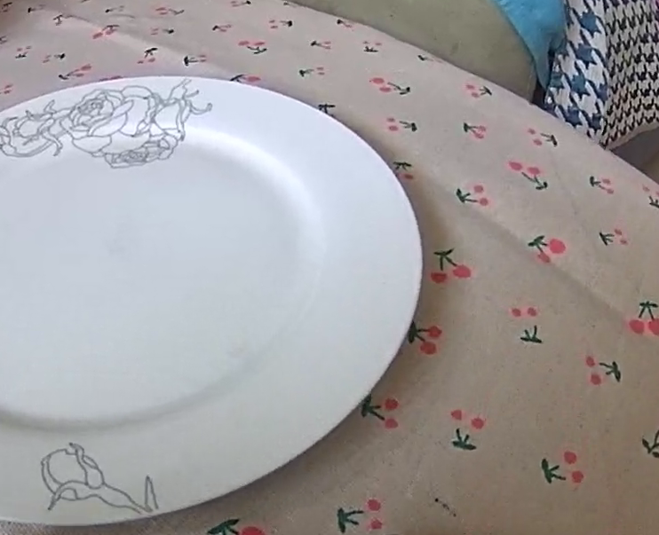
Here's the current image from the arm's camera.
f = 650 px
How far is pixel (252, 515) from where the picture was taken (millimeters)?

Depth: 160 millimeters.

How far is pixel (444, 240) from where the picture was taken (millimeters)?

Depth: 237 millimeters.

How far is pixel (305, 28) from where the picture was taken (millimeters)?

Depth: 352 millimeters.

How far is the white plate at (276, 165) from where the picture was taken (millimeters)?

Depth: 247 millimeters.

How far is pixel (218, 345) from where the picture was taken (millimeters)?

Depth: 190 millimeters.

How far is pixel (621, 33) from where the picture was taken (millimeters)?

Depth: 480 millimeters.

